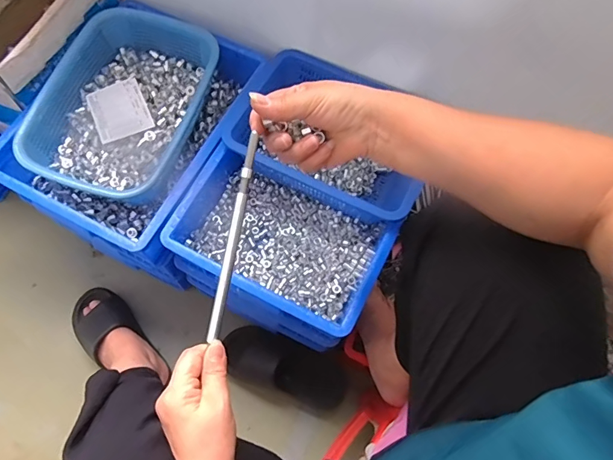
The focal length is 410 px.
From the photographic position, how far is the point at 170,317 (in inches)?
35.05

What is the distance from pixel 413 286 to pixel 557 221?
0.531 feet

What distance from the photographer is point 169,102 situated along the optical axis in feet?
2.31

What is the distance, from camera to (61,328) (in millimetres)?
815

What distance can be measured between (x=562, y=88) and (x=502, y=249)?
52.1 cm

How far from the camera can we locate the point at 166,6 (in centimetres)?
75.1

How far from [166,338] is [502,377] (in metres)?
0.64

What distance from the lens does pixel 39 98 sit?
64.9cm

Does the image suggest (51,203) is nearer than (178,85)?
Yes

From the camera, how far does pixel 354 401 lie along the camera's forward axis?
81.9 cm

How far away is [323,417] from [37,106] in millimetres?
758

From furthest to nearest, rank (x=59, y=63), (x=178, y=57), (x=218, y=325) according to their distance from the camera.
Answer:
(x=178, y=57) → (x=59, y=63) → (x=218, y=325)

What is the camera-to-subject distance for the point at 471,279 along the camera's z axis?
43.8 cm

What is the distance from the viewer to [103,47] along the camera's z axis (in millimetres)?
729

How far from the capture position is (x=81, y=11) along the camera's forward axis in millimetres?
675

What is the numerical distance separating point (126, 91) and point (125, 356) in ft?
1.48

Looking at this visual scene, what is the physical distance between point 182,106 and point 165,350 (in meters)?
0.49

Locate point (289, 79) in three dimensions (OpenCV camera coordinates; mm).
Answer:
(-35, -270, 754)

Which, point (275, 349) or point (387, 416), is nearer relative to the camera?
point (387, 416)

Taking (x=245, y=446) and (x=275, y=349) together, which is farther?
(x=275, y=349)

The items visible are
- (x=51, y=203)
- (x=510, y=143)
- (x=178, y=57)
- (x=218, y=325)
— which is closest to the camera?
(x=510, y=143)

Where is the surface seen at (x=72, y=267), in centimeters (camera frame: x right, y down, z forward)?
(-52.1, 8.5, 86.7)

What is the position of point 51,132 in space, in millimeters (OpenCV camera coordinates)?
(-434, -164, 666)
